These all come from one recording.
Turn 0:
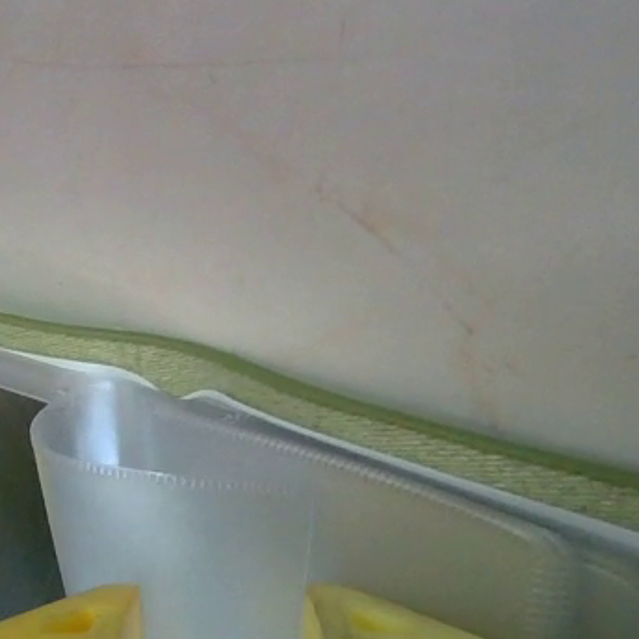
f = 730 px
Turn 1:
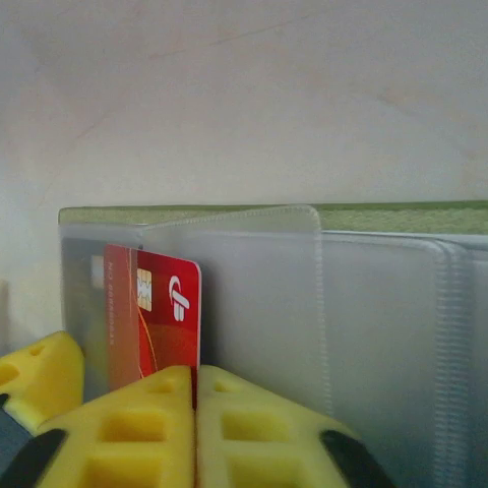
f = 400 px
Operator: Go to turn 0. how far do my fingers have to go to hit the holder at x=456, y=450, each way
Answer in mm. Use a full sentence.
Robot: In the tool frame, the holder at x=456, y=450 is offset from the fingertips by 27 millimeters right, 24 millimeters up and 4 millimeters forward.
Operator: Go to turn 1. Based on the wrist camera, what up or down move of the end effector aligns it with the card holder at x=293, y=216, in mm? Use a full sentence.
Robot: To line the gripper up with the card holder at x=293, y=216 in its own frame, it must move 38 millimeters up.
